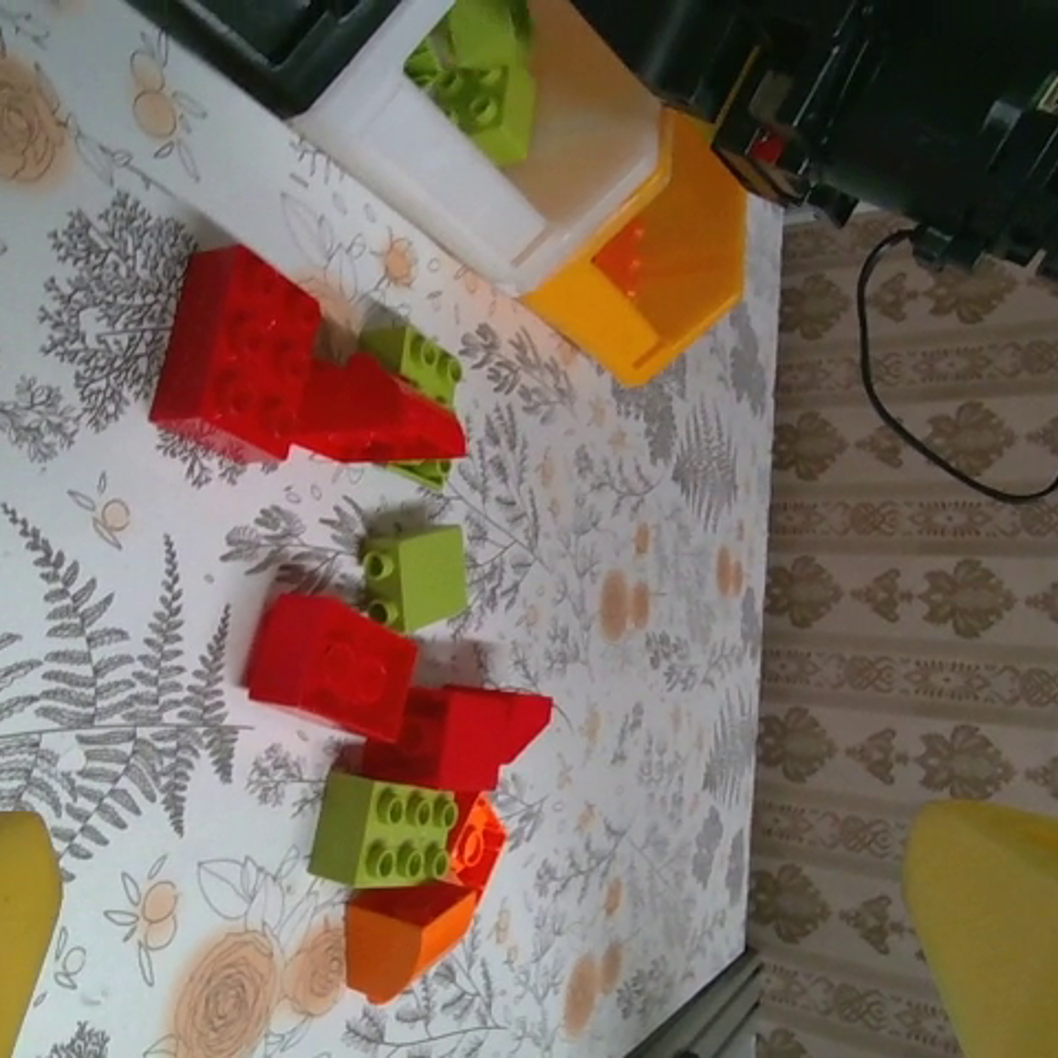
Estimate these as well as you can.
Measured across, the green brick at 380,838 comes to 3 centimeters.
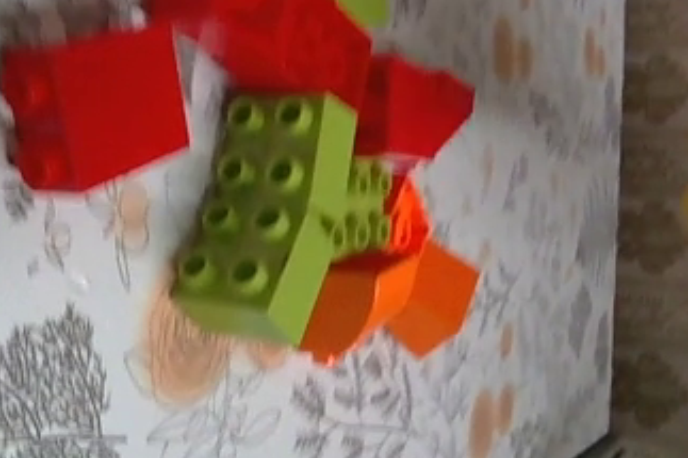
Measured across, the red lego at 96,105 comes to 4 centimeters.
